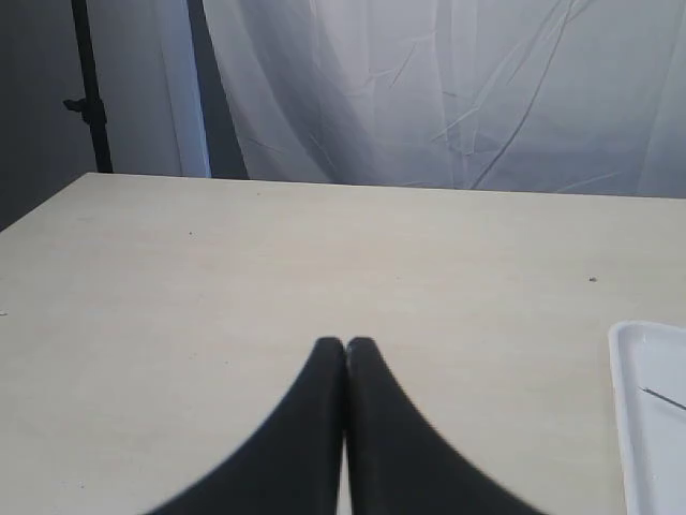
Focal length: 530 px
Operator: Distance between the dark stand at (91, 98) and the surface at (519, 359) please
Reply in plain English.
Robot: Approximately 27.1 in.
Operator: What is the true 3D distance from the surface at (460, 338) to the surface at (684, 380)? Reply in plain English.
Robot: Estimated: 6.2 in.
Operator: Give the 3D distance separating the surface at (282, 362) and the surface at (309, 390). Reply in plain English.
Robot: That's roughly 12.7 in.
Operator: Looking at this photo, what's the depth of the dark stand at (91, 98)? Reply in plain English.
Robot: Its depth is about 30.6 in.
